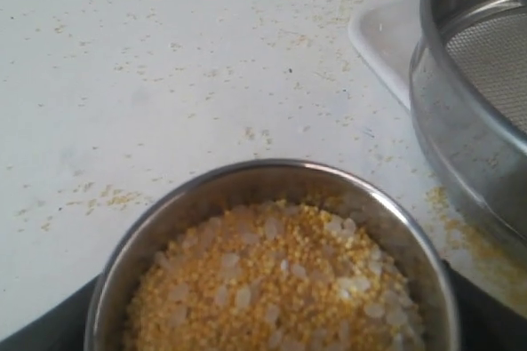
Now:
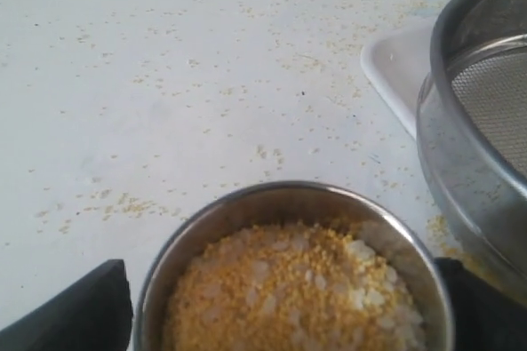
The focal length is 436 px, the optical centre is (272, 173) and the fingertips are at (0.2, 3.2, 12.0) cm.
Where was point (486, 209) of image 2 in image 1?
[487, 176]
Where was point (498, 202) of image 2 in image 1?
[498, 168]
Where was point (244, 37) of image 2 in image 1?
[227, 17]
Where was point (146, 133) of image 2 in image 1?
[128, 122]
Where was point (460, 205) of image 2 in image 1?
[460, 174]
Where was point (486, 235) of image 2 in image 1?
[489, 203]
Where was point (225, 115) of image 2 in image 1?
[210, 98]
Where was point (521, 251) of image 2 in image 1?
[526, 217]
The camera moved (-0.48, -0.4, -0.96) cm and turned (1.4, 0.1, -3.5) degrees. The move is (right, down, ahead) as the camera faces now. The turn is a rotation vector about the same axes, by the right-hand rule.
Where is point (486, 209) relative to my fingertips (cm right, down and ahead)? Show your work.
Same point in image 1: (487, 176)
Lens distortion: small
Corrected for the turn = (487, 176) rotated by (-1.4, -0.1, 3.5) degrees = (485, 200)
Disparity in y = 200 - 209 = -9 px, too small to triangulate
Estimated depth ≈ 15.0 cm
Right of the camera = (x - centre x) · depth / focal length = (486 - 272) · 15.0 / 436 = 7.4 cm
Down from the camera = (y - centre y) · depth / focal length = (209 - 173) · 15.0 / 436 = 1.2 cm
From the fingertips = (right, down, depth) - fingertips = (7.4, 1.2, 15.0) - (0.2, 3.2, 12.0) = (7.2, -2.0, 3.0) cm
Would closing now pinch that exact spot? no
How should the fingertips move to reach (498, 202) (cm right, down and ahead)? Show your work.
Same point in image 1: (498, 168)
Lens distortion: small, but the point shifts too little to triangulate reliably
Estimated depth ≈ 14.4 cm
Right of the camera = (x - centre x) · depth / focal length = (498 - 272) · 14.4 / 436 = 7.5 cm
Down from the camera = (y - centre y) · depth / focal length = (202 - 173) · 14.4 / 436 = 1.0 cm
From the fingertips = (right, down, depth) - fingertips = (7.5, 1.0, 14.4) - (0.2, 3.2, 12.0) = (7.3, -2.2, 2.4) cm
Would closing now pinch that exact spot? no
